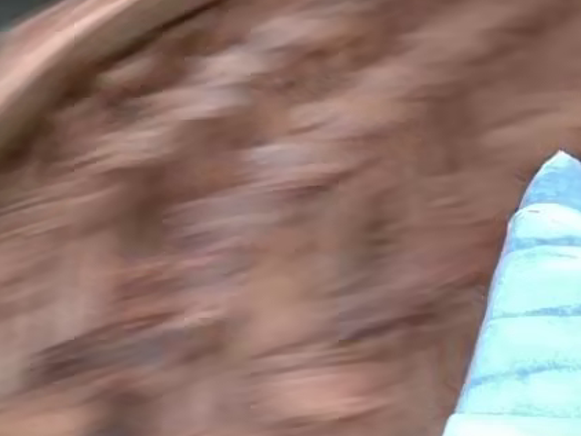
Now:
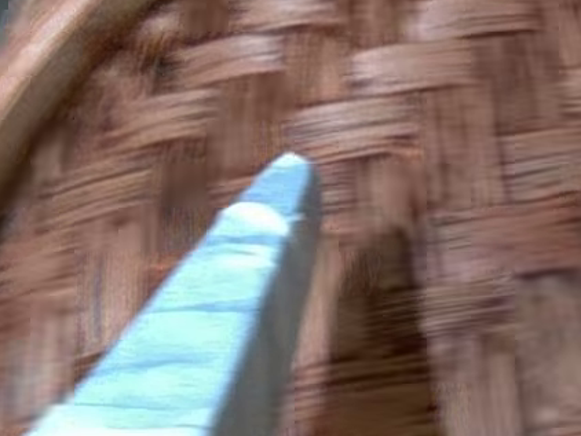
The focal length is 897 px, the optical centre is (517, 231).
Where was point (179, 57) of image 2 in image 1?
[143, 98]
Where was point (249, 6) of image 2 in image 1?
[211, 61]
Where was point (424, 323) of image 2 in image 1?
[364, 328]
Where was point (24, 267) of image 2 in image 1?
out of view
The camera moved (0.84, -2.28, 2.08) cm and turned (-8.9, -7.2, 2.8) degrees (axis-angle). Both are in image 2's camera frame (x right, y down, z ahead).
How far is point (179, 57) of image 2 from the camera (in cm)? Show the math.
Same point in image 1: (143, 98)
Lens distortion: small
Without the rotation = (143, 98) rotated by (8.9, 7.2, -2.8) degrees = (250, -24)
Disparity in y = -24 − 57 = -81 px
Pixels from centre = -24 − 231 = -255 px
Depth = (focal length × move down − pixels from centre × move ahead) / disparity = (897 × (-2.28) − (-255) × 2.08) / (-81) = (-2045.16 − (-530.4)) / (-81) = -1514.76 / (-81) = 18.7 cm
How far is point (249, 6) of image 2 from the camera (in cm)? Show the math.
Same point in image 1: (211, 61)
Lens distortion: small
Without the rotation = (211, 61) rotated by (8.9, 7.2, -2.8) degrees = (311, -67)
Disparity in y = -67 − 6 = -73 px
Pixels from centre = -67 − 231 = -298 px
Depth = (focal length × move down − pixels from centre × move ahead) / disparity = (897 × (-2.28) − (-298) × 2.08) / (-73) = (-2045.16 − (-619.84)) / (-73) = -1425.32 / (-73) = 19.5 cm
